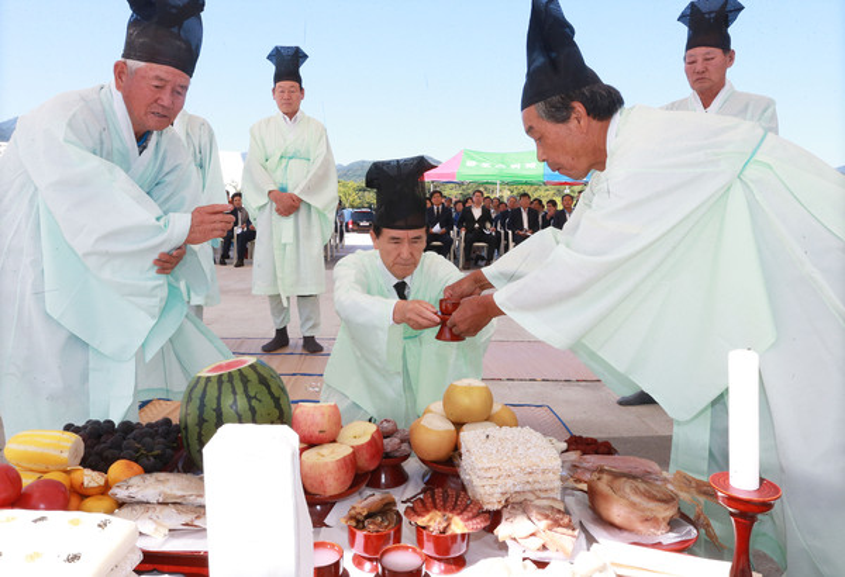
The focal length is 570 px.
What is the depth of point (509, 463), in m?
1.195
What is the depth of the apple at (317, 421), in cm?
136.0
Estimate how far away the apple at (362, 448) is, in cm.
133.5
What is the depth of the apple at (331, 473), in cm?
122.0
